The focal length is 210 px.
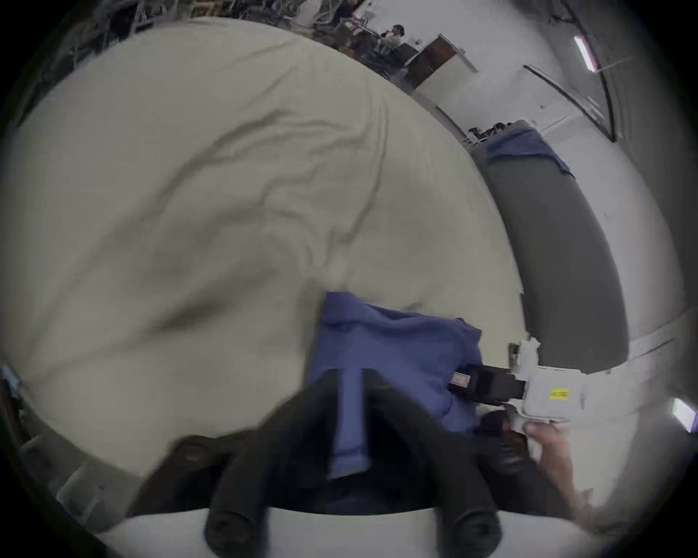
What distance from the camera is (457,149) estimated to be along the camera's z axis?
0.856 meters

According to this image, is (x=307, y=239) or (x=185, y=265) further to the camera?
(x=307, y=239)

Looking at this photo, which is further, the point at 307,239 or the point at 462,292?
the point at 462,292

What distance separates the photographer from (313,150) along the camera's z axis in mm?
248

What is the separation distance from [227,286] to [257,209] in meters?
0.082

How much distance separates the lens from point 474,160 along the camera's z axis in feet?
3.604

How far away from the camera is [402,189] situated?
0.343m

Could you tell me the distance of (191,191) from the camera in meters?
0.147

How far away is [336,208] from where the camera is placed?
9.39 inches

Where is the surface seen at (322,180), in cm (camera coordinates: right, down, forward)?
(-3.3, -12.4, 24.0)

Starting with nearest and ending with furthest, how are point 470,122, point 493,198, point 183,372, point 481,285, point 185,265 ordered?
point 183,372, point 185,265, point 481,285, point 493,198, point 470,122

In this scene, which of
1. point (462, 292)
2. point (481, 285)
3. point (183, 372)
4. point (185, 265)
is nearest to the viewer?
point (183, 372)

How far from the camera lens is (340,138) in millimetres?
290

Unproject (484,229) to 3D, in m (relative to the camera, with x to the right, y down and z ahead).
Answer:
(0.459, -0.170, 0.593)

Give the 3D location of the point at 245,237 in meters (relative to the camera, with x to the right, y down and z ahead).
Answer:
(-0.092, -0.037, 0.168)

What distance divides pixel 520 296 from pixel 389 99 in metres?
0.942

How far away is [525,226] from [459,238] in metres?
0.732

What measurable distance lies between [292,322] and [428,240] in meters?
0.269

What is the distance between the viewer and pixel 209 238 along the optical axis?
149 millimetres

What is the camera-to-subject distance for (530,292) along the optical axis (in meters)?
0.713

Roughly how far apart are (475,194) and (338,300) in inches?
31.55

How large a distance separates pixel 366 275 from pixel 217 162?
211 mm

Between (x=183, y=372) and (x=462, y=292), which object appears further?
(x=462, y=292)
